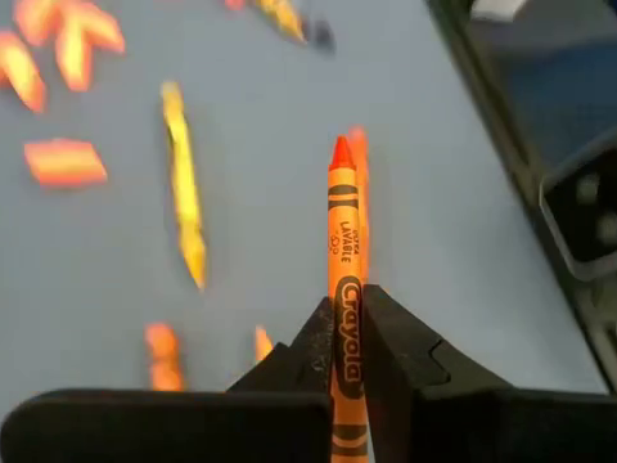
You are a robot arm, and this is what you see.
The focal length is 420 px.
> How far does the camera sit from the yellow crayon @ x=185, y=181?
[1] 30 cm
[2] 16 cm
2
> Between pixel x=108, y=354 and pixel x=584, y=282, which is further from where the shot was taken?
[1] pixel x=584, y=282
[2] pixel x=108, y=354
1
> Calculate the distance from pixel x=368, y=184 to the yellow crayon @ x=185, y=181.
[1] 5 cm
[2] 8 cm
2
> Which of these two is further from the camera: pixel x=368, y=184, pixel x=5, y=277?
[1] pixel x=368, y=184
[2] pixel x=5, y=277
1
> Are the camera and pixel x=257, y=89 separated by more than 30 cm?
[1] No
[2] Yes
1
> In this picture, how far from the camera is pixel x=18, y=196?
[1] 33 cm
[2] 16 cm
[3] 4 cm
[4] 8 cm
2
